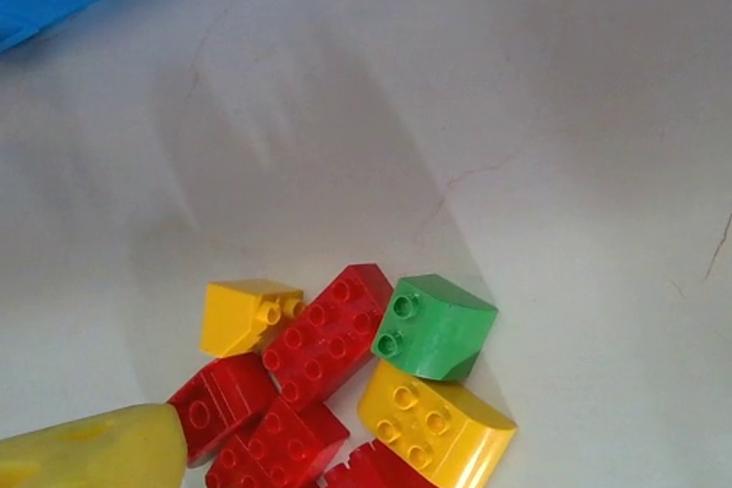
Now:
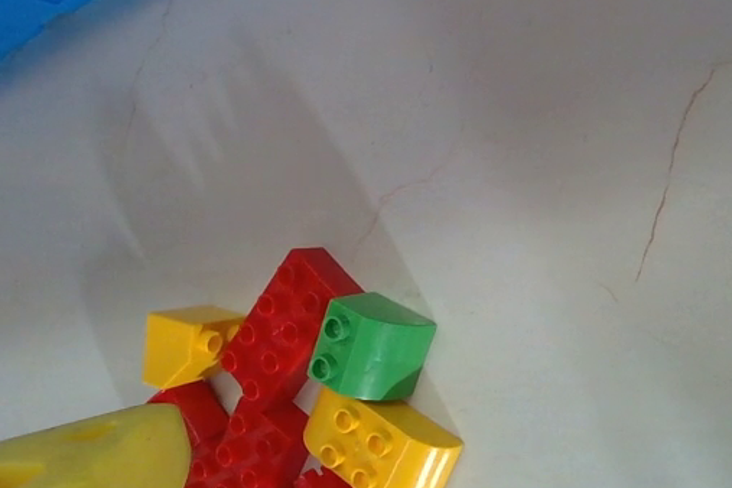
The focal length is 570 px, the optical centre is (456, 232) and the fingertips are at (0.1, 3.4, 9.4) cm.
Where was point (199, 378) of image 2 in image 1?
[254, 351]
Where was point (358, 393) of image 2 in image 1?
[420, 371]
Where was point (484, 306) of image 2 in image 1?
[548, 295]
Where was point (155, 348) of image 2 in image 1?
[213, 317]
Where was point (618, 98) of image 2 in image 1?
[699, 100]
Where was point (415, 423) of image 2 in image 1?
[470, 404]
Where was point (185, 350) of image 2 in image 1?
[245, 320]
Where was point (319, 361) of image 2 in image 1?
[386, 338]
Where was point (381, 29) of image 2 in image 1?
[458, 17]
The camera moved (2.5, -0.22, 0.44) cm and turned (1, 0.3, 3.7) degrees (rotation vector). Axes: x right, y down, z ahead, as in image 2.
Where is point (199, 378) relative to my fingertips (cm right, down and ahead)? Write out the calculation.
Same point in image 1: (254, 351)
Lens distortion: small
Without the rotation = (254, 351) rotated by (-1, -0.3, -3.7) degrees = (258, 375)
Parallax in x = 258 - 199 = 59 px
Pixels from centre = 258 - 456 = -198 px
Depth = (focal length · move right - pixels from centre · move ahead) / parallax = (570 · 2.5 - (-198) · 0.44) / 59 = (1425 - (-87.12)) / 59 = 1512.12 / 59 = 25.6 cm
Right of the camera ≈ -11.6 cm
Down from the camera ≈ 6.7 cm
From the fingertips = (right, down, depth) - fingertips = (-11.6, 6.7, 25.6) - (0.1, 3.4, 9.4) = (-11.7, 3.3, 16.2) cm
Between the fingers? no
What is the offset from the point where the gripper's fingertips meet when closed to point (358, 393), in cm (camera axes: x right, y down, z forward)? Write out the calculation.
Same point in image 1: (420, 371)
Lens distortion: small
Without the rotation = (420, 371) rotated by (-1, -0.3, -3.7) degrees = (426, 384)
Parallax in x = 426 - 358 = 68 px
Pixels from centre = 426 - 456 = -30 px
Depth = (focal length · move right - pixels from centre · move ahead) / parallax = (570 · 2.5 - (-30) · 0.44) / 68 = (1425 - (-13.2)) / 68 = 1438.2 / 68 = 21.2 cm
Right of the camera = (x - centre x) · depth / focal length = (358 - 456) · 21.2 / 570 = -3.6 cm
Down from the camera = (y - centre y) · depth / focal length = (393 - 232) · 21.2 / 570 = 6.0 cm
From the fingertips = (right, down, depth) - fingertips = (-3.6, 6.0, 21.2) - (0.1, 3.4, 9.4) = (-3.7, 2.6, 11.8) cm
Between the fingers? no
